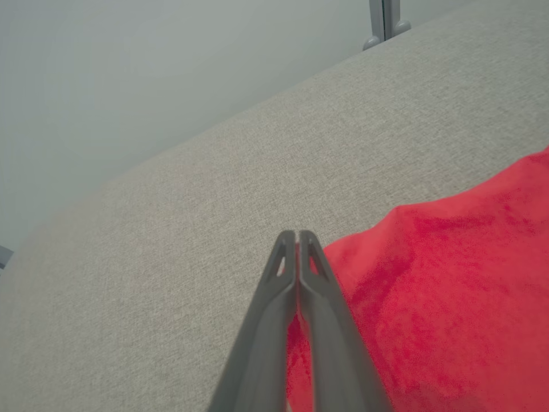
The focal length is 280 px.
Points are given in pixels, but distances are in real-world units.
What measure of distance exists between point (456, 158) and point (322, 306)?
0.493 ft

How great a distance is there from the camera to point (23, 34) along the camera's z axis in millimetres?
426

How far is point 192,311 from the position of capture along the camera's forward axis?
175 millimetres

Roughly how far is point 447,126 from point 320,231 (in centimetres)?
11.6

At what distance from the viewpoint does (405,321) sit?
0.394ft

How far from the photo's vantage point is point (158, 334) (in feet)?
0.57

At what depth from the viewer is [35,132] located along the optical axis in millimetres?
518

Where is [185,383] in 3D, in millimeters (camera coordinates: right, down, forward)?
(-48, 96, 150)

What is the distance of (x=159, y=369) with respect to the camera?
0.529 ft

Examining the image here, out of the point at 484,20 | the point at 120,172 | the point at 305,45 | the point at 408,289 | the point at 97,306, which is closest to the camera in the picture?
the point at 408,289

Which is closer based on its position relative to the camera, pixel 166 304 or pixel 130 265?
pixel 166 304

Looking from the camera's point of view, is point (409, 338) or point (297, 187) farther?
point (297, 187)

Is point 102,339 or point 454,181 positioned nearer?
point 454,181

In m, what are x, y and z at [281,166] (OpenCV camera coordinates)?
(0.006, -0.032, 0.224)

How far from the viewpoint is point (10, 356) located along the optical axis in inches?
8.87

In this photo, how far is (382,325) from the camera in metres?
0.12

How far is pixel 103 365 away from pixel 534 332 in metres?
0.23

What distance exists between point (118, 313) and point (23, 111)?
0.48 m

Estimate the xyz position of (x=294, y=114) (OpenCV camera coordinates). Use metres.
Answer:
(0.020, -0.088, 0.270)

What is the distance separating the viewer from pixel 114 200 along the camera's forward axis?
0.30 metres

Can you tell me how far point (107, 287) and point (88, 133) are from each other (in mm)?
433

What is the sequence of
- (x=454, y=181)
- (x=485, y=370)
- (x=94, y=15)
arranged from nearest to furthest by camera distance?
(x=485, y=370)
(x=454, y=181)
(x=94, y=15)

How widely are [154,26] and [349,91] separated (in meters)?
0.37
